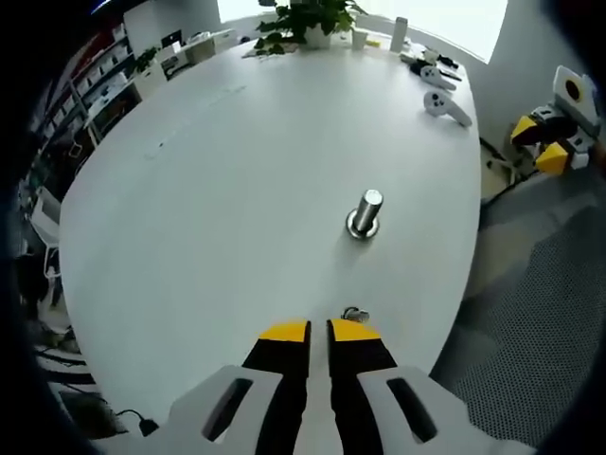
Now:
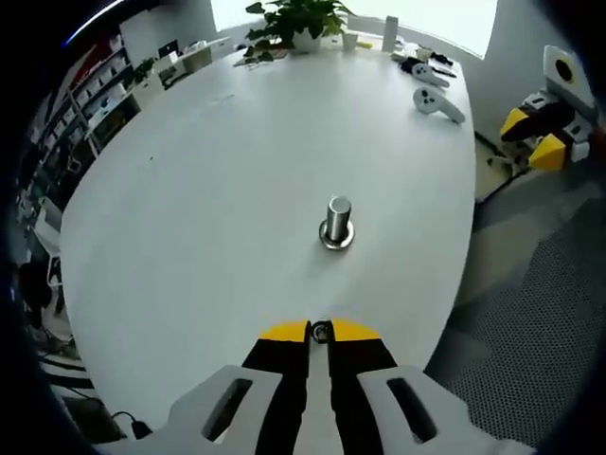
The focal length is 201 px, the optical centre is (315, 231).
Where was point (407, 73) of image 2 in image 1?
[416, 75]
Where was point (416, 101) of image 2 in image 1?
[426, 104]
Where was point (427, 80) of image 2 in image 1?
[435, 82]
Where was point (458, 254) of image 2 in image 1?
[466, 251]
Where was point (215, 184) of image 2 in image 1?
[230, 176]
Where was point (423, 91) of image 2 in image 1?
[434, 94]
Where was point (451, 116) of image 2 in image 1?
[458, 119]
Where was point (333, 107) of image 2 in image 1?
[347, 105]
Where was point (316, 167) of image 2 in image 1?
[334, 163]
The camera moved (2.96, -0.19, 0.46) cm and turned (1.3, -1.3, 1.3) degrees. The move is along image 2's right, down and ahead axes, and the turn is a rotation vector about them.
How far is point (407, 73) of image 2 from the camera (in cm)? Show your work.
Match in image 1: (416, 75)
Lens distortion: too large to triangulate
Estimated depth ~ 48.0 cm
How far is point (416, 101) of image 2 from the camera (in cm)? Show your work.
Match in image 1: (426, 104)
Lens distortion: too large to triangulate
Estimated depth ~ 33.7 cm
